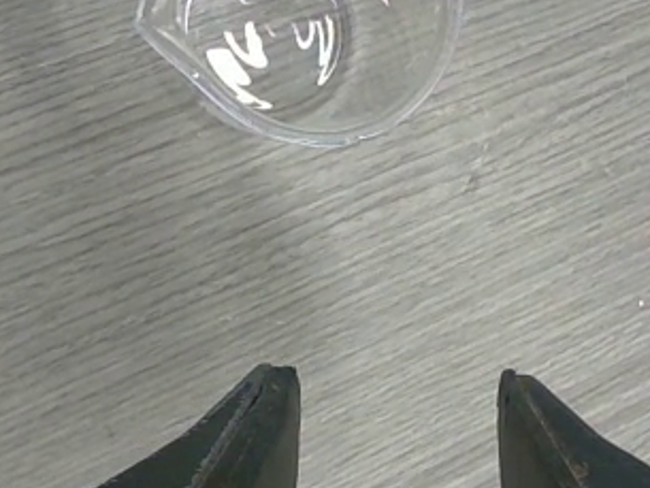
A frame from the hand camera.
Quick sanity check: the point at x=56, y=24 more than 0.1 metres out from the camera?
yep
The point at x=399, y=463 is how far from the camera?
0.251 metres
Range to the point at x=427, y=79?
0.237 metres
